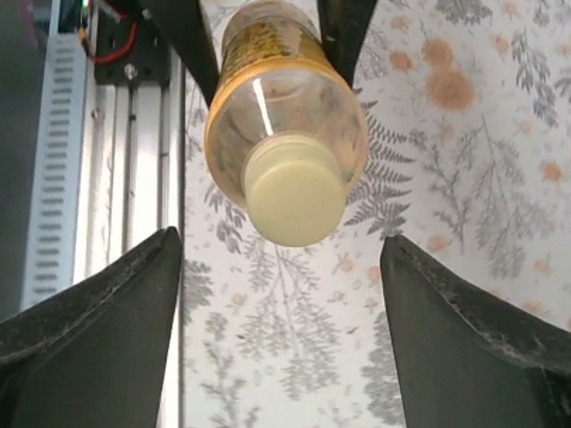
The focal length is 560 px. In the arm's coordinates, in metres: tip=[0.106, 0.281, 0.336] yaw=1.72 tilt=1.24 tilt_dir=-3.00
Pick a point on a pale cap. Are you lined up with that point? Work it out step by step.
Pale cap: at (293, 192)
Where the gripper would land if lowered vertically: (270, 342)
Gap right in the image ≈ 0.004 m
Gap up in the image ≈ 0.018 m
Image right, in the arm's axes = (cos(yaw), sin(yaw)) = (cos(1.72), sin(1.72)) = (-0.149, 0.989)
Image up, in the arm's axes = (-sin(yaw), cos(yaw)) = (-0.989, -0.149)
Move = gap right × image right + gap up × image up = 0.004 × (-0.149, 0.989) + 0.018 × (-0.989, -0.149) = (-0.018, 0.001) m
Target = tip + move = (0.106, 0.281) + (-0.018, 0.001) = (0.088, 0.282) m
Distance to move = √((-0.018)² + 0.001²) = 0.018 m
Lined up (within 0.02 m)? 0.018 < 0.02, so yes
